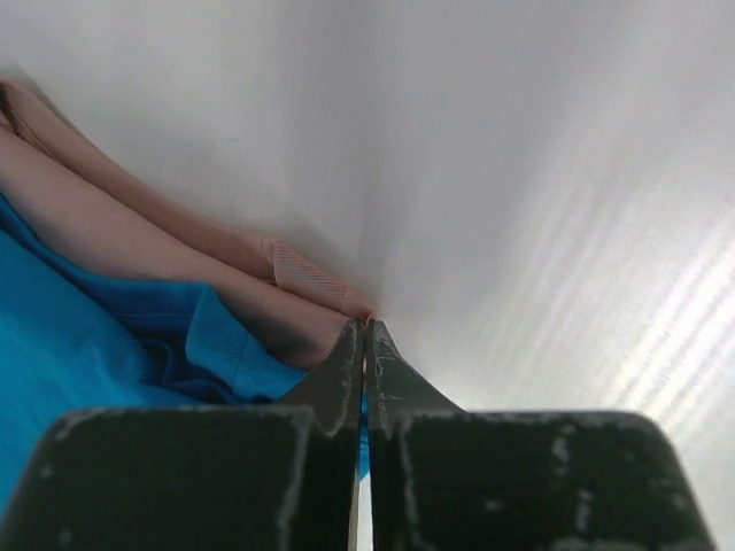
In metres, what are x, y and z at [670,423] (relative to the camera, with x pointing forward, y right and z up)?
(0.127, 0.086, -0.042)

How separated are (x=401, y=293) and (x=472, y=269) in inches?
0.98

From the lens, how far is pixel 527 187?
117 millimetres

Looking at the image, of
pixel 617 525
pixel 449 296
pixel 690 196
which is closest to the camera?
pixel 617 525

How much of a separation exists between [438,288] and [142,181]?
11.9cm

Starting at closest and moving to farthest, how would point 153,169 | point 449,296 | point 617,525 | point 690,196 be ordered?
point 617,525, point 690,196, point 449,296, point 153,169

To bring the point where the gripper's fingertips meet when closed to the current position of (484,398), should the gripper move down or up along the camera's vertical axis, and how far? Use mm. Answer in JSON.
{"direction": "down", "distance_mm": 23}

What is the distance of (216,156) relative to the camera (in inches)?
6.02

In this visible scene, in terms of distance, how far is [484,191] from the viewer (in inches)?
4.82

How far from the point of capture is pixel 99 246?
16.8 centimetres

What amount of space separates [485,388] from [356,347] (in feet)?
0.18

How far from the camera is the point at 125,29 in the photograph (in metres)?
0.15

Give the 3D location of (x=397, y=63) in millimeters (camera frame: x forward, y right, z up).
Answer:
(118, 7, 57)

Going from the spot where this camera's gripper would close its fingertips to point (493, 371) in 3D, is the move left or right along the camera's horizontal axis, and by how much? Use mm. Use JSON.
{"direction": "right", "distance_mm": 41}

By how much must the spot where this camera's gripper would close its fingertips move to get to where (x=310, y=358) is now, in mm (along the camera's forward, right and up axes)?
(12, -21, -12)

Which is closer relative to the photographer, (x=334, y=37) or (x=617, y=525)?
(x=617, y=525)

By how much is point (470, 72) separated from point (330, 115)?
4.2 centimetres

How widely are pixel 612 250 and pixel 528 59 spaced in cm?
5.3

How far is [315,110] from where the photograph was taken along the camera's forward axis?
13.2 centimetres

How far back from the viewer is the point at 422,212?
13.2 centimetres

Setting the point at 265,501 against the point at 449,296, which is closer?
the point at 265,501

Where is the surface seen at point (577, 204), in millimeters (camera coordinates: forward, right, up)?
(115, 53, 19)

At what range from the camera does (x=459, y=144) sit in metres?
0.12

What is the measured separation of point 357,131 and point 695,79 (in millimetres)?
81

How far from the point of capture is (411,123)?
0.402 ft

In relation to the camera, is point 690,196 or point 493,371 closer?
point 690,196

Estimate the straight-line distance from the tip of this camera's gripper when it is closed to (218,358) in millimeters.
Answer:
52
